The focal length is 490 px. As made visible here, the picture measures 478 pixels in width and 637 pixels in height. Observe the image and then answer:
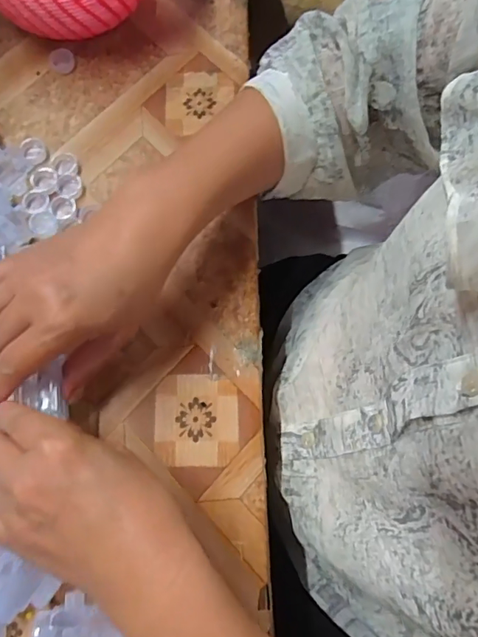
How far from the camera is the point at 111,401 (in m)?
0.337

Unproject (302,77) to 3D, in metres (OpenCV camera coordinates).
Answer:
(0.036, -0.149, 0.313)

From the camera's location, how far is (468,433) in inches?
8.85

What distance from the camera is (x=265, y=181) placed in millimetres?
333

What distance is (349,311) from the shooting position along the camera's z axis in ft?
1.173

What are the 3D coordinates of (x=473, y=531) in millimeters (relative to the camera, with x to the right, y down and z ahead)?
(97, 90, 222)

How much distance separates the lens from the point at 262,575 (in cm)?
31.5

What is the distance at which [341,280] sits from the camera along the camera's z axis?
16.74 inches

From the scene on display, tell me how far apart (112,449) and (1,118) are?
1.018 ft

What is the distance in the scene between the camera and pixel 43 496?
219mm

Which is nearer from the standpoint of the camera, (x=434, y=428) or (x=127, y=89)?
(x=434, y=428)

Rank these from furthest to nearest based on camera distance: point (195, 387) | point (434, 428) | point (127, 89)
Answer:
point (127, 89)
point (195, 387)
point (434, 428)

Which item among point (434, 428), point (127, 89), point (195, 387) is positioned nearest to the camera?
point (434, 428)

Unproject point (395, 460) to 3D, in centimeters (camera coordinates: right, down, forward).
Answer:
(8.0, 7.6, 27.3)

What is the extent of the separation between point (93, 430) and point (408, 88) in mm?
292

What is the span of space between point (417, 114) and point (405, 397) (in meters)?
0.175

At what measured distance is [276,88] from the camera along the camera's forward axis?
1.046 feet

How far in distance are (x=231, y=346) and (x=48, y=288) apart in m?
0.145

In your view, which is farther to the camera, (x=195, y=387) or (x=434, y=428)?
(x=195, y=387)

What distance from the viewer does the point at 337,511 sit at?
0.328m

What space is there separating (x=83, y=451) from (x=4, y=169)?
26.1 centimetres

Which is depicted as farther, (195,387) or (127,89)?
(127,89)

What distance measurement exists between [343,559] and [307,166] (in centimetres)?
25.3
